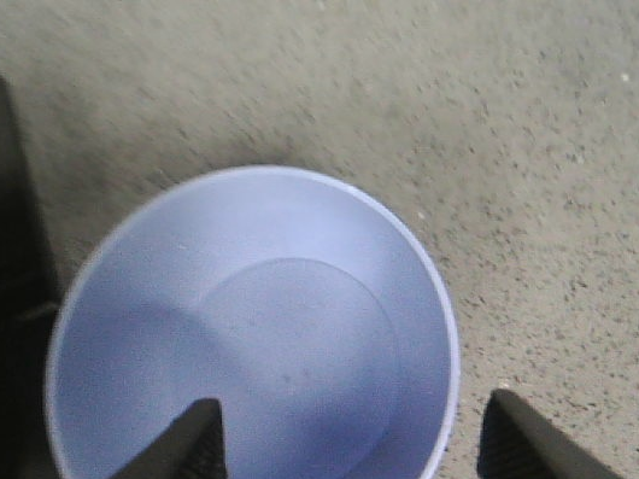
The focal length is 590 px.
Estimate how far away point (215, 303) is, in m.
0.29
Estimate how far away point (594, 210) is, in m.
0.28
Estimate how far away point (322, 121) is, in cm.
31.1
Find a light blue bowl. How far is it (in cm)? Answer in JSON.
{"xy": [265, 290], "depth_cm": 28.5}
